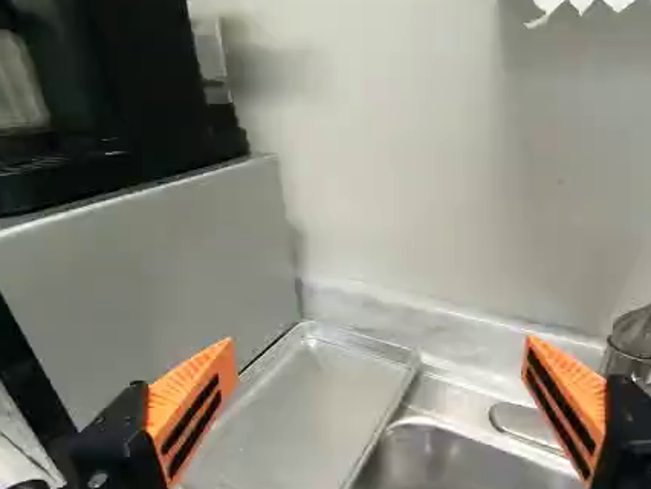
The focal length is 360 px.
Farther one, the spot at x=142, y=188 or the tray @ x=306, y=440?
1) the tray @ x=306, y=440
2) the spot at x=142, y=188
1

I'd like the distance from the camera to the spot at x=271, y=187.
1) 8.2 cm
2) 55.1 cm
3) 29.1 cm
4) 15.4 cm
2

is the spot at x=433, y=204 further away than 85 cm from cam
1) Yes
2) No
2

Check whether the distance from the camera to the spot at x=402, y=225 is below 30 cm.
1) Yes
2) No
2

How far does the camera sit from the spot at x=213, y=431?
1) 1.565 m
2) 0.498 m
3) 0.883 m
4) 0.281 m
2

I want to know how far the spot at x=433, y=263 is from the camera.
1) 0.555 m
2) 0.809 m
1

